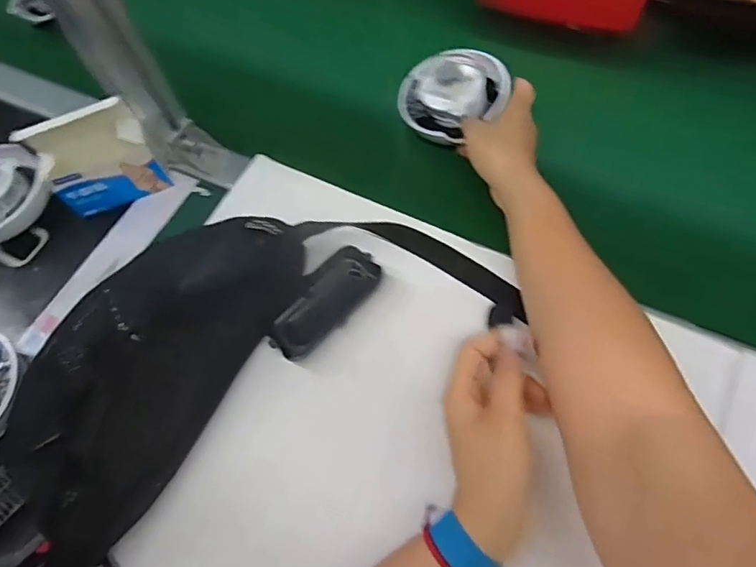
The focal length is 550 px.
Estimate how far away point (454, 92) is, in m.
0.533
